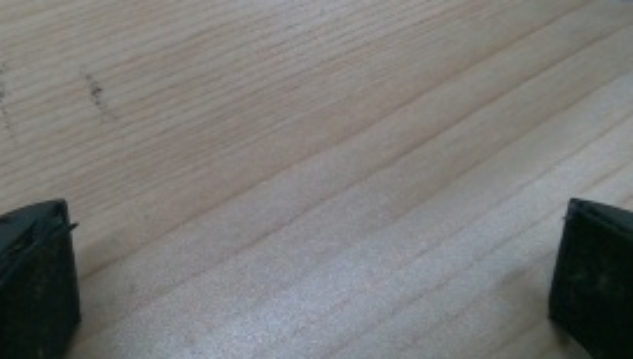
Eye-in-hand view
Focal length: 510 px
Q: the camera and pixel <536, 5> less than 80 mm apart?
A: Nope.
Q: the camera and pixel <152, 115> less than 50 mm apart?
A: Nope.
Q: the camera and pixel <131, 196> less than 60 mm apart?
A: Nope.
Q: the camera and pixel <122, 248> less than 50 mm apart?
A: Nope.
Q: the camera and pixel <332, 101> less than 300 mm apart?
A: Yep.
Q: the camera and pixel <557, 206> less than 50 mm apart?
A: Nope.
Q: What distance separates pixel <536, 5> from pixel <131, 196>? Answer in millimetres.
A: 113 mm.
